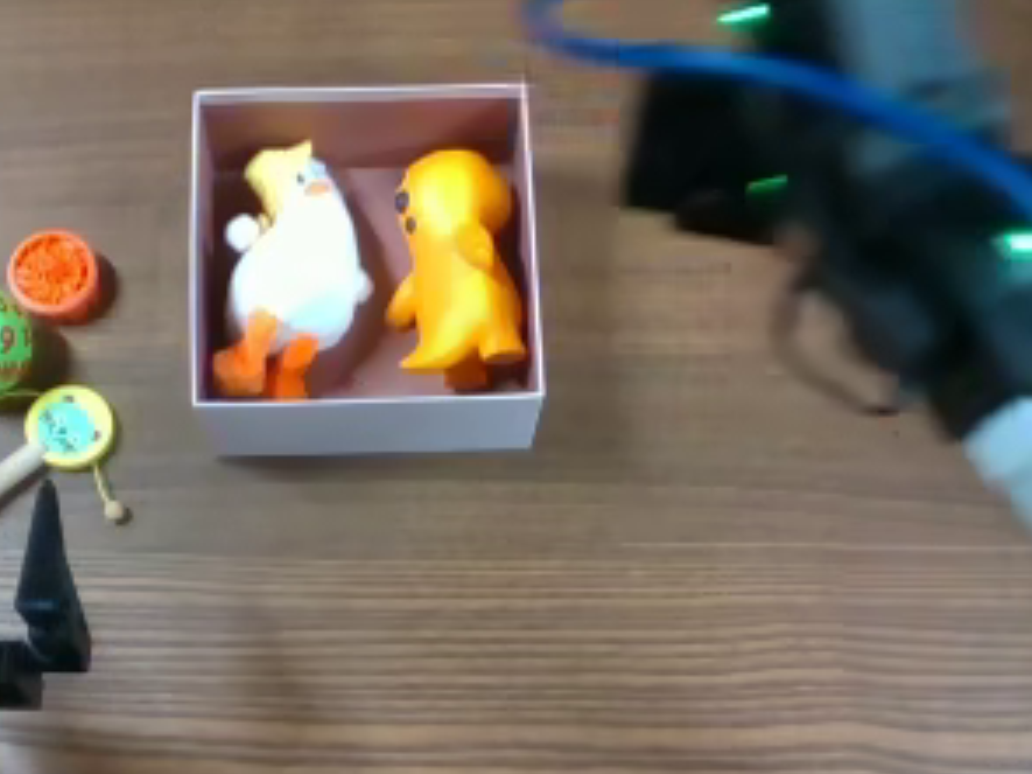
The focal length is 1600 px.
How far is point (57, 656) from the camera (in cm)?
72.8
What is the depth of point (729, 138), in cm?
60.5
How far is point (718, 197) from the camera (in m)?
0.613
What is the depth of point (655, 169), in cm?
63.6
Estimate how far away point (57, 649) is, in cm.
71.8
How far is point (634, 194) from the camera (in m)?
0.640
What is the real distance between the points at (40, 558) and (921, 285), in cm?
41.4
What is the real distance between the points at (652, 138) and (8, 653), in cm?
34.5
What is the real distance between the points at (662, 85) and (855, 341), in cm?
17.9
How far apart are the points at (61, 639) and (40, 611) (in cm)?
2.3
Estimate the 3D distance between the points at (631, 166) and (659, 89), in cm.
3.3
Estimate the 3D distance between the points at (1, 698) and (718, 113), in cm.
40.0
